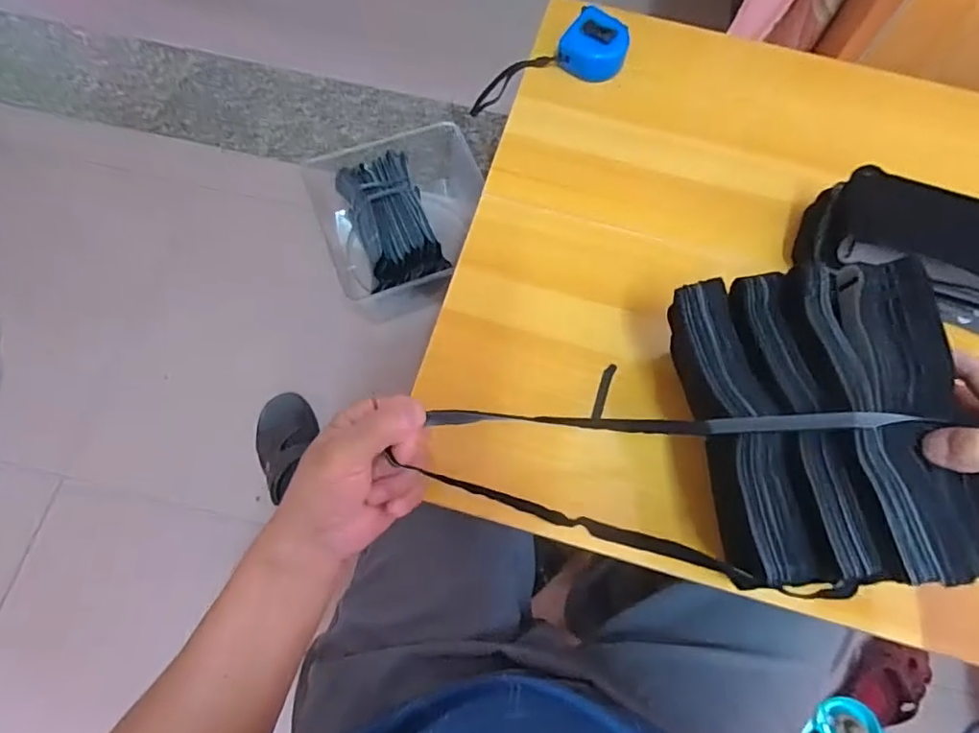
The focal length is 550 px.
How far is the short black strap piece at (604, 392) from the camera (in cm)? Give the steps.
Edges: (611, 364), (595, 420)
True size ≈ 5.0 cm
Apparent size = √((611 − 595)² + (420 − 364)²) = 58 px
Depth = focal length × true size / apparent size = 550 × 5.0 / 58 = 47.4 cm
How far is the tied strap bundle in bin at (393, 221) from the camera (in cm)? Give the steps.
Edges: (365, 161), (410, 282)
True size ≈ 22.9 cm
Apparent size = √((410 − 365)² + (282 − 161)²) = 129 px
Depth = focal length × true size / apparent size = 550 × 22.9 / 129 = 97.6 cm
